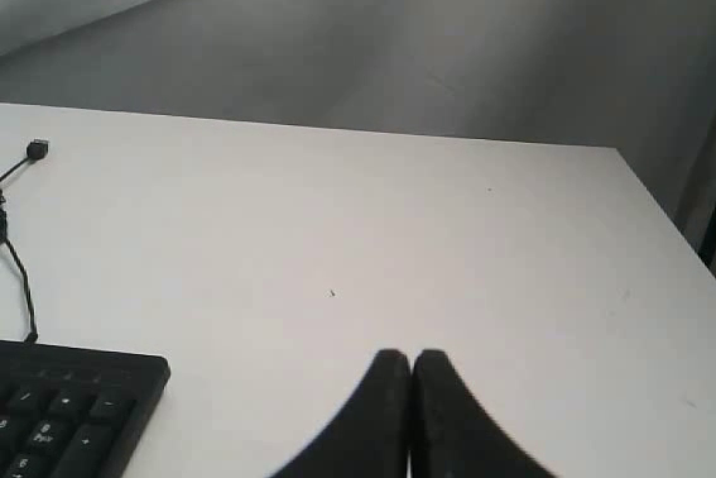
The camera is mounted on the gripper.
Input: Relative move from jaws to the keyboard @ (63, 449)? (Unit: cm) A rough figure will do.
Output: The move is 15 cm left, 11 cm down and 14 cm forward.
